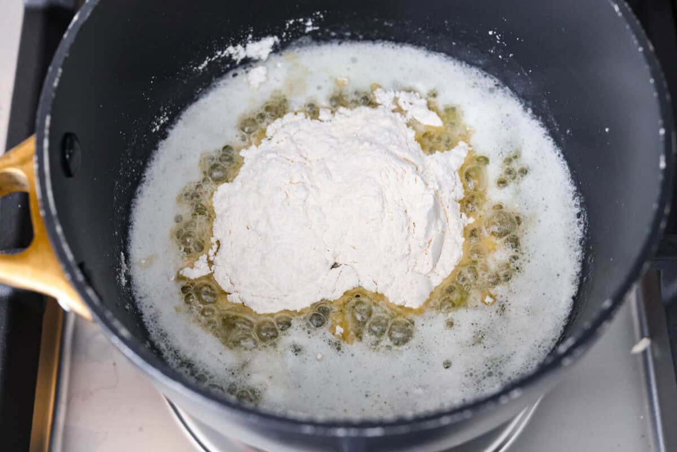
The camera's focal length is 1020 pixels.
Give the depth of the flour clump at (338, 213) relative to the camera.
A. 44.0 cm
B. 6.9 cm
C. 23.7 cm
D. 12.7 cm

A. 44.0 cm

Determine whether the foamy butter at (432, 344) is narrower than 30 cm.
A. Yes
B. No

A. Yes

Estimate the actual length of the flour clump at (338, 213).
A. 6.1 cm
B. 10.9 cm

B. 10.9 cm

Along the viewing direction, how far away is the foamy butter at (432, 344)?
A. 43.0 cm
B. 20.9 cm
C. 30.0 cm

A. 43.0 cm

